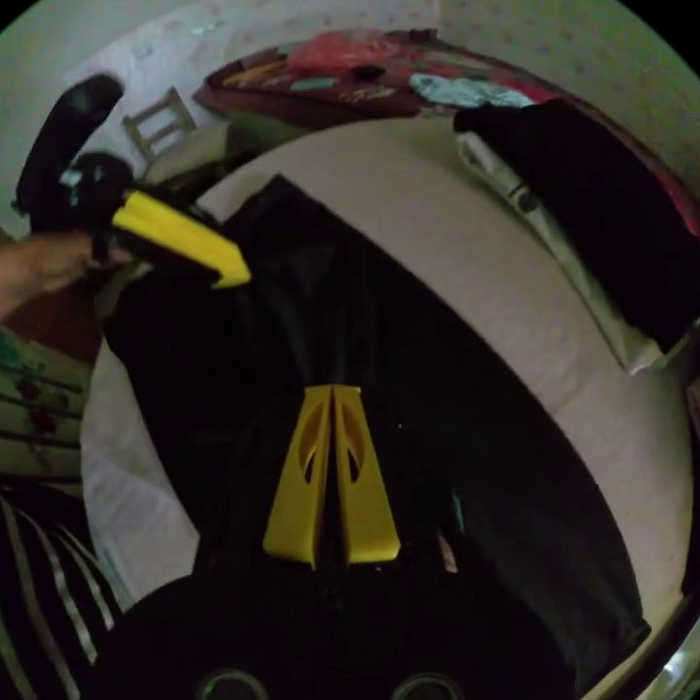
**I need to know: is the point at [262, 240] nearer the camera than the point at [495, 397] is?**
no

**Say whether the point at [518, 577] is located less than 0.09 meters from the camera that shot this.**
no

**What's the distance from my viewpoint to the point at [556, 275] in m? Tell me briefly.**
Roughly 0.317 meters.

